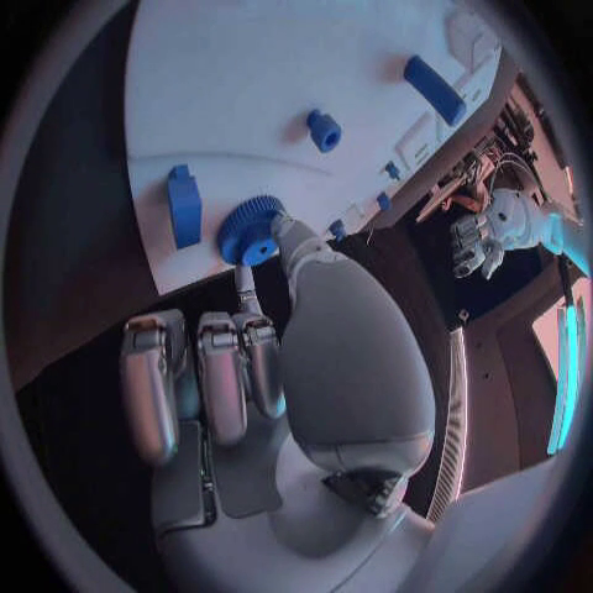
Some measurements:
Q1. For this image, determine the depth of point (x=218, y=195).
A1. 8.4 cm

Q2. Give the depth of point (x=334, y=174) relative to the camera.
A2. 12.4 cm

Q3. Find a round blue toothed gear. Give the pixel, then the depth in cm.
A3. (x=252, y=229), 11.2 cm

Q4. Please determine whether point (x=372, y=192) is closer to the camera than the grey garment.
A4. not in frame

